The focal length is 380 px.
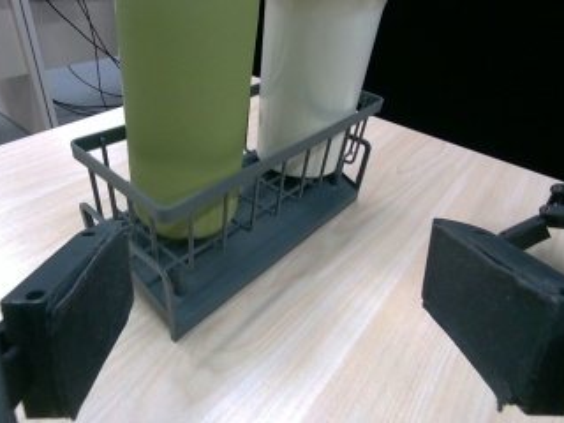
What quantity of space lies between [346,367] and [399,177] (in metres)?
0.254

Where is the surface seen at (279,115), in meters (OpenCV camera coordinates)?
(-0.003, -0.072, 0.289)

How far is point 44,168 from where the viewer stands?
1.210 ft

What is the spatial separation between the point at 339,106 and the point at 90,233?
0.234 meters

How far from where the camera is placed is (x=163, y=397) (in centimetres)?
20.8

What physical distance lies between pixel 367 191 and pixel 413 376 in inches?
8.06

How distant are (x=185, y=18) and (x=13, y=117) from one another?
6.567 ft

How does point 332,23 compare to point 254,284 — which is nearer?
point 332,23

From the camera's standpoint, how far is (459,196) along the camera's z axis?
0.420 meters

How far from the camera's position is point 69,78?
2.163 m

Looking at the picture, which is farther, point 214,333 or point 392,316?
point 392,316

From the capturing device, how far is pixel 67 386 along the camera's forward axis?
6.5 cm

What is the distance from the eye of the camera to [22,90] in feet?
4.978

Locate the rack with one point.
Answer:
(228, 256)

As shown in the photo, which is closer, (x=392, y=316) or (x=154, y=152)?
(x=154, y=152)

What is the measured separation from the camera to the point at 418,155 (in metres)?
0.483

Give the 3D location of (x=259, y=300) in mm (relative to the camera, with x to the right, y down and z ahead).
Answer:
(-16, 63, 272)

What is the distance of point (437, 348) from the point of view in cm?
26.3
